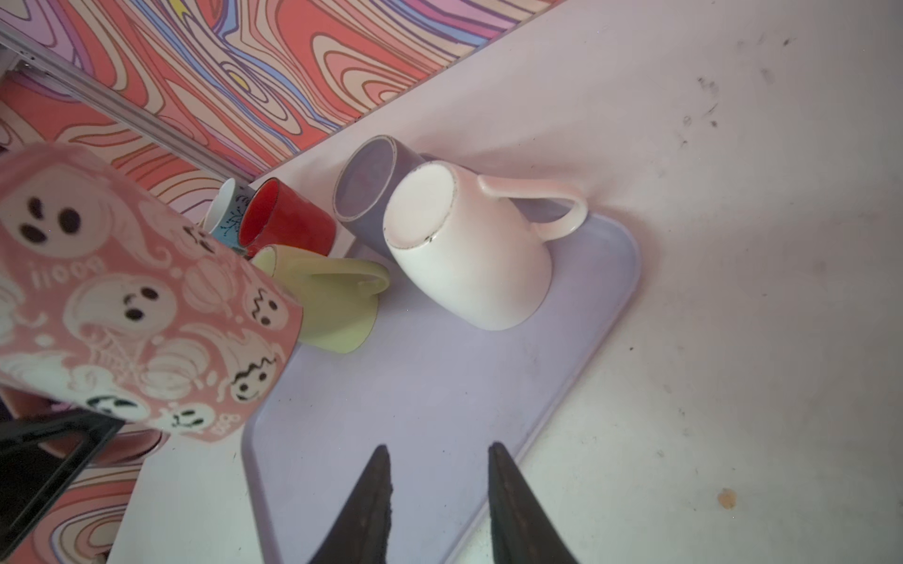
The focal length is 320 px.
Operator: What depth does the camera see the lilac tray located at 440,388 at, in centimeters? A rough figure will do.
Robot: 25 cm
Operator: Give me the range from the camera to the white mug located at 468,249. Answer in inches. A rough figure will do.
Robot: 6 in
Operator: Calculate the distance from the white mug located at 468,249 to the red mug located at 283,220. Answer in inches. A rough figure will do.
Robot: 11 in
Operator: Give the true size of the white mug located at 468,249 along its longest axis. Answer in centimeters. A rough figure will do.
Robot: 11 cm
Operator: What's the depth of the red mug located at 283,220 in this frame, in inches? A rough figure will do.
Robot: 14 in
